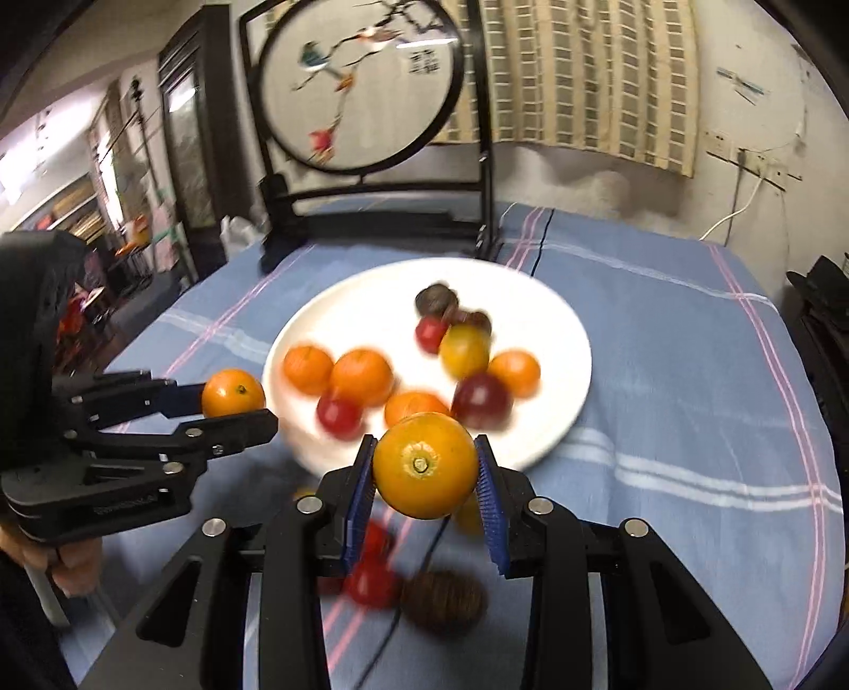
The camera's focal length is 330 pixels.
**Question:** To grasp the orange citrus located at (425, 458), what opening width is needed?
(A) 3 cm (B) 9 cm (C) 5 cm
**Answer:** (A) 3 cm

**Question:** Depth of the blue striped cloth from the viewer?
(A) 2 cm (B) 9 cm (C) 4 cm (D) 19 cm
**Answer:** (D) 19 cm

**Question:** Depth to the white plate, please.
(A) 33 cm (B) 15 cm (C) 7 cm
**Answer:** (A) 33 cm

